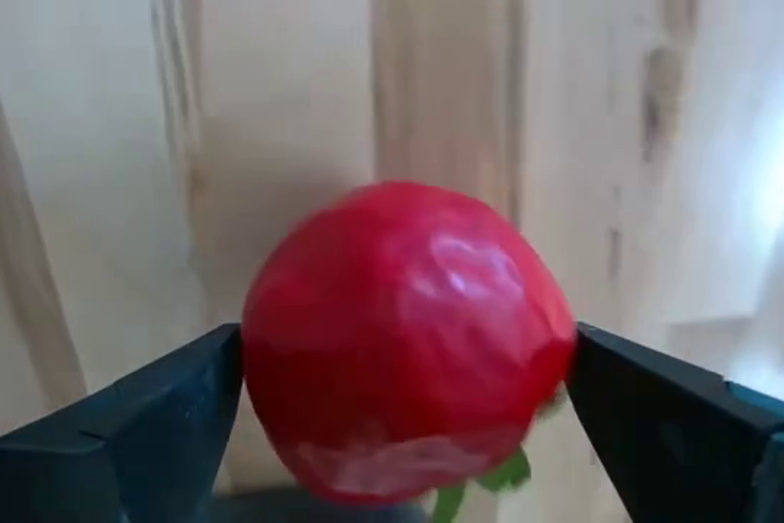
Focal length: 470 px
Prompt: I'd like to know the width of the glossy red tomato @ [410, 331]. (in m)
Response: roughly 0.065 metres

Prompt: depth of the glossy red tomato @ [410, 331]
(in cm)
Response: That's 8.0 centimetres.

